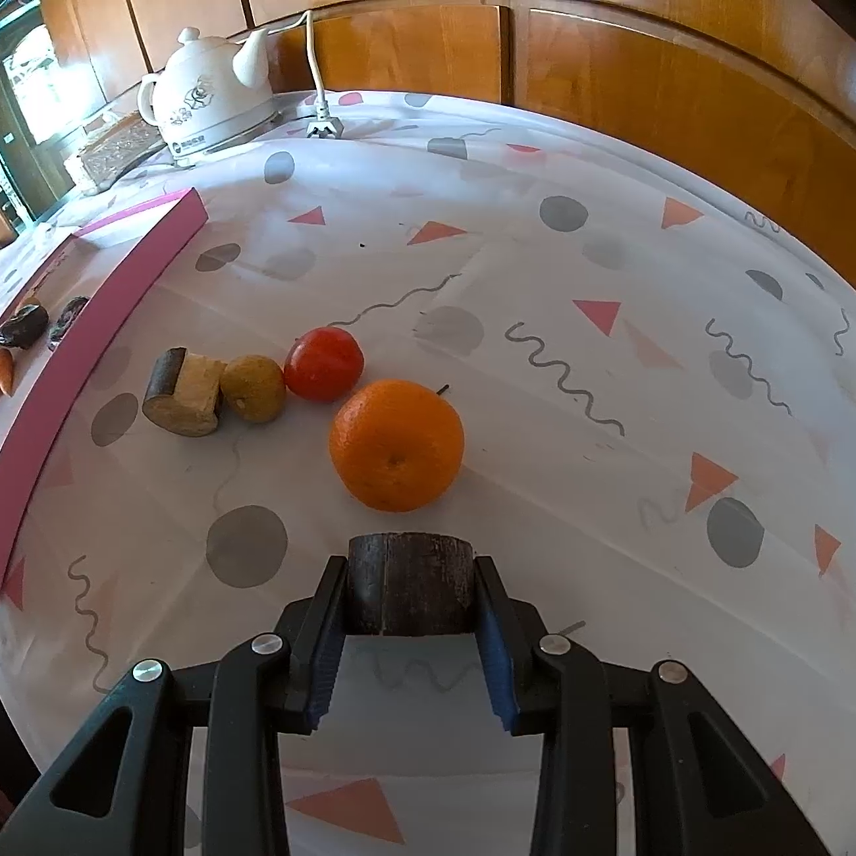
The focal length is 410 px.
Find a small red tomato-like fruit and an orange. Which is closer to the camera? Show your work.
Small red tomato-like fruit: pixel (324, 361), depth: about 14.2 cm
Orange: pixel (398, 441), depth: about 11.3 cm
Depths: 11.3 < 14.2
Closer: orange
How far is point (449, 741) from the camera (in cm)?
10.0
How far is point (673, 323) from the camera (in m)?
0.169
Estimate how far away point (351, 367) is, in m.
0.145
